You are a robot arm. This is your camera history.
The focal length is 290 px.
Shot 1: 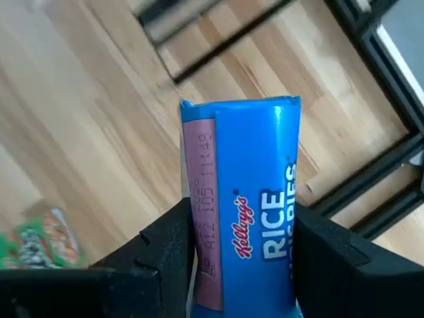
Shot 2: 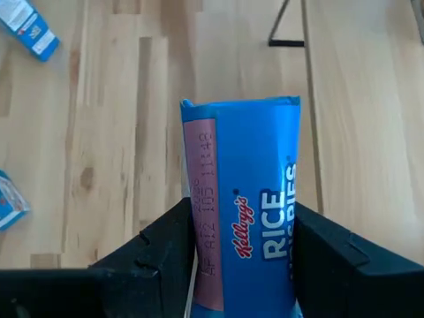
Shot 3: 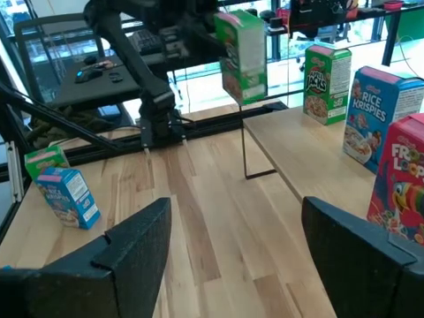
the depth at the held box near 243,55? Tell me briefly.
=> The depth of the held box near 243,55 is 395 millimeters.
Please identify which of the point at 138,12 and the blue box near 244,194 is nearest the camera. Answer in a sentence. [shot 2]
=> Between the point at 138,12 and the blue box near 244,194, the one more in the foreground is the blue box near 244,194.
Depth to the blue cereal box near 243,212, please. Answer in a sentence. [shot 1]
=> The blue cereal box near 243,212 has a depth from the camera of 79 millimeters.
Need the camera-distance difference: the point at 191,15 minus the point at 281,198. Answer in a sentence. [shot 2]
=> Taking the point at 281,198 as the reference, the point at 191,15 is farther away by 380 millimeters.
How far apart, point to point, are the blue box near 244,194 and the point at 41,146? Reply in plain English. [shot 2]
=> Straight-line distance, the blue box near 244,194 to the point at 41,146: 414 millimeters.
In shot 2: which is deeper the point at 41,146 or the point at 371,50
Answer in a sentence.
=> Of the point at 41,146 and the point at 371,50, the more remote from the camera is the point at 41,146.
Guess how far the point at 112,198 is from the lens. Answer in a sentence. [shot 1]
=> From the lens, the point at 112,198 is about 346 millimeters away.
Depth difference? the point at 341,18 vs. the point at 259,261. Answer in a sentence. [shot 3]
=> Seen from the camera, the point at 341,18 lies further off than the point at 259,261 by about 1750 millimeters.
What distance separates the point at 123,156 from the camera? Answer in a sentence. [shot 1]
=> Seen from the camera, the point at 123,156 lies at a depth of 343 millimeters.
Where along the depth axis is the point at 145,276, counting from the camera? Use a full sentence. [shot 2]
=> The camera's distance to the point at 145,276 comes out to 54 millimeters.
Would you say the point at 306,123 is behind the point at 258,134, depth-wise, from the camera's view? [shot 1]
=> Yes.
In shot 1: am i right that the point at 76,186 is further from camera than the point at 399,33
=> No.
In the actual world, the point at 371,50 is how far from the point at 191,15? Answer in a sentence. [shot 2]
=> The point at 191,15 lies at a distance from the point at 371,50 of about 284 millimeters.
